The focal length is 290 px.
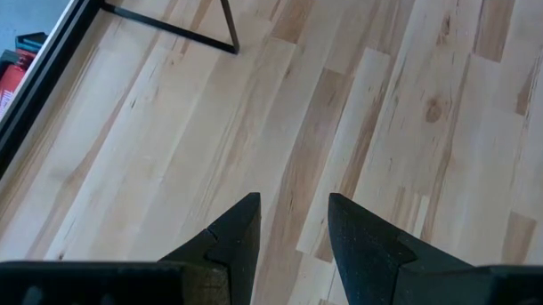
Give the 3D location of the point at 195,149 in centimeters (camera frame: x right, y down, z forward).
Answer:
(-9.5, -0.3, 36.0)

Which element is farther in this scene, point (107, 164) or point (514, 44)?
point (514, 44)

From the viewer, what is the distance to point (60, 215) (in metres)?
0.341

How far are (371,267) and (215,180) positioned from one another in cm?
29.6

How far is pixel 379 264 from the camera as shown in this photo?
66 millimetres

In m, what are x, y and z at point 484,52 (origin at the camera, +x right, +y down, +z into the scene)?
(0.292, -0.138, 0.392)

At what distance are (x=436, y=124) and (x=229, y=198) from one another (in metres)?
0.279

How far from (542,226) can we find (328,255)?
260 millimetres

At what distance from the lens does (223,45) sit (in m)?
0.389

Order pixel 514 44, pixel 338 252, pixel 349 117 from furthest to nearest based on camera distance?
pixel 514 44 > pixel 349 117 > pixel 338 252

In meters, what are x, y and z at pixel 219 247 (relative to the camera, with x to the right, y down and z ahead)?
(-0.012, 0.021, 0.064)

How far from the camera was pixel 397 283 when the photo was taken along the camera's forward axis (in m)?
0.060

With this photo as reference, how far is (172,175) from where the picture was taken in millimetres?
353

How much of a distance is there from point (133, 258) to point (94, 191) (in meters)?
0.094

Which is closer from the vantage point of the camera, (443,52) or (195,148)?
(195,148)

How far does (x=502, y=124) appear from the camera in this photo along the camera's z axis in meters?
0.367

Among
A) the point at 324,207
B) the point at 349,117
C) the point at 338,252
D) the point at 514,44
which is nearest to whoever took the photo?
the point at 338,252

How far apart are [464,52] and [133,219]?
0.482 meters

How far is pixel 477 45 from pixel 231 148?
1.195 feet

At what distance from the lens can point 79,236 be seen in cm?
33.6

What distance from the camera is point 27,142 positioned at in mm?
361

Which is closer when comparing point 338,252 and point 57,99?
point 338,252

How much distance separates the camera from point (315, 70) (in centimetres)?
38.4
